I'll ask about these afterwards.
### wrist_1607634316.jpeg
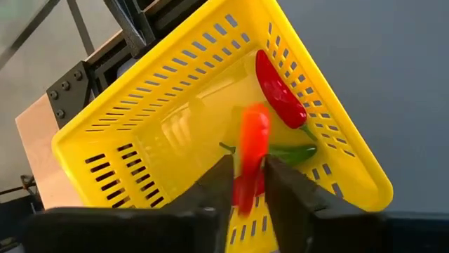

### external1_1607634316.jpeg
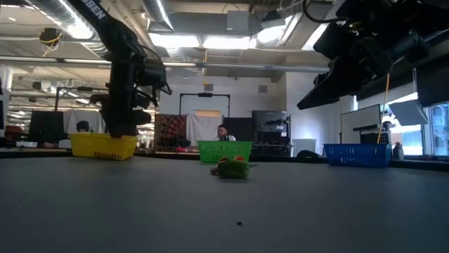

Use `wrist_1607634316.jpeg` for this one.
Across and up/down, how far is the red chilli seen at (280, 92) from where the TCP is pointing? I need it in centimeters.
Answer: right by 2.3 centimeters, up by 2.9 centimeters
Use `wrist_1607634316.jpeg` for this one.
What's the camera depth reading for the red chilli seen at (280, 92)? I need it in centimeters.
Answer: about 14.0 centimeters
